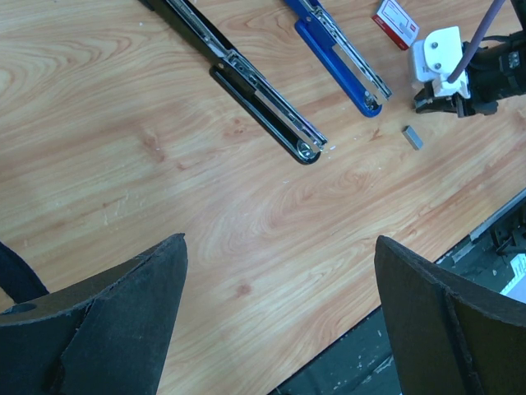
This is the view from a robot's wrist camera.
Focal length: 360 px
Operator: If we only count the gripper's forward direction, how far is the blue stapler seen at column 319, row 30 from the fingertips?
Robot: 12.9 inches
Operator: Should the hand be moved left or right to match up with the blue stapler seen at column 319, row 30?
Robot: right
